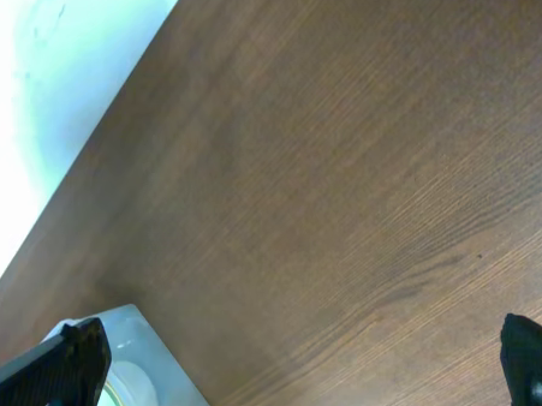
Operator: Please compare the surface at (486, 382) and the surface at (137, 272) and say which is nearer to the camera.
Robot: the surface at (486, 382)
Operator: Which one is more distant from the lens: the surface at (488, 281) or the surface at (177, 328)?
Robot: the surface at (177, 328)
Operator: Find the depth of the surface at (462, 25). Answer in millimetres. A rough figure will do.
Robot: 326 mm
Operator: delta depth the surface at (184, 248) vs the surface at (470, 160) (millimetres)? A rough figure will do.
Robot: 161 mm
Operator: Straight-line distance, the surface at (137, 272) to the surface at (462, 25) (millimetres)? A rough figure will do.
Robot: 473 mm
Operator: Please compute the straight-line distance between the surface at (486, 382) and the surface at (470, 160). Answer in millimetres. A rough figure will do.
Robot: 202 mm
Operator: The surface at (488, 281) and the surface at (177, 328): distance (millimetres)? A rough figure will do.
Robot: 371 mm
